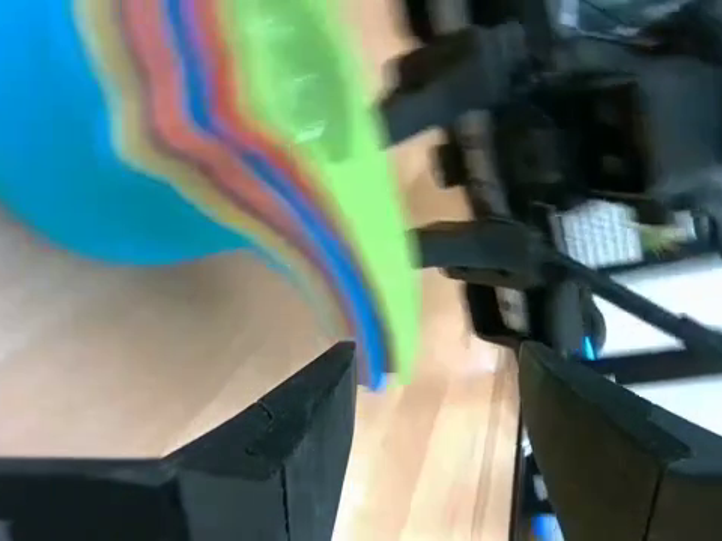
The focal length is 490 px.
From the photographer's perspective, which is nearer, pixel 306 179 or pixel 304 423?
pixel 304 423

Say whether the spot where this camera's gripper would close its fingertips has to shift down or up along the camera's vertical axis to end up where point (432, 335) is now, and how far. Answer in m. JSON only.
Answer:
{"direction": "down", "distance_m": 0.029}

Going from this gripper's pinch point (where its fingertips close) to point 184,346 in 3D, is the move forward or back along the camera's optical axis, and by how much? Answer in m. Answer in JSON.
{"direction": "forward", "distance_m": 0.050}

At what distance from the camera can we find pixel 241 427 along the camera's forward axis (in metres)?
0.067

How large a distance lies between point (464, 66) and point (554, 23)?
0.058 metres

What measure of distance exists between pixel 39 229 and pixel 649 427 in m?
0.135

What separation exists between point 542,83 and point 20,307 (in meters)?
0.192

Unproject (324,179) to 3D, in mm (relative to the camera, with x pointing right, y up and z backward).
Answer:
(-8, 20, -106)

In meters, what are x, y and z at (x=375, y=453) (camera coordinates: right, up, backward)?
(0.008, -0.095, -0.252)

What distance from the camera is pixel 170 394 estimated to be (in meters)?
0.149

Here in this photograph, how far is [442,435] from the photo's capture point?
341 millimetres

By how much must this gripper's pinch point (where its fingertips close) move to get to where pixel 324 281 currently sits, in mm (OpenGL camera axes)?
(-26, 17, -10)

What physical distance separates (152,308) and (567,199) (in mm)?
165

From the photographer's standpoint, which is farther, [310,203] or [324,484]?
[310,203]

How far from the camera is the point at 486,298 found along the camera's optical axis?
250mm

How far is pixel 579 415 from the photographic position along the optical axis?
0.075m

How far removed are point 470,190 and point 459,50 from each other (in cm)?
6.5

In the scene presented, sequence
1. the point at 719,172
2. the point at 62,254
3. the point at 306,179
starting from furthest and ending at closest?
the point at 719,172, the point at 62,254, the point at 306,179

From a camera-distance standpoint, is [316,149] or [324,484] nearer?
[324,484]

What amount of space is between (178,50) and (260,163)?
0.024 meters

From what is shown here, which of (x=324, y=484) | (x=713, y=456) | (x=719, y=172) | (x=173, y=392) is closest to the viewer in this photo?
(x=713, y=456)

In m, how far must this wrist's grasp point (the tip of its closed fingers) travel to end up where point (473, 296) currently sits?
0.151

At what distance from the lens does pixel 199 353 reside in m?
0.164

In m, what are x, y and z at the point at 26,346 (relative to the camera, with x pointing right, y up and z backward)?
(-0.078, -0.018, -0.117)

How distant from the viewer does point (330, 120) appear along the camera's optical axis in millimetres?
118

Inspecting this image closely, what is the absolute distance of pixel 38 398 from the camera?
11.7 cm

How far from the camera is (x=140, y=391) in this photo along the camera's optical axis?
0.141m
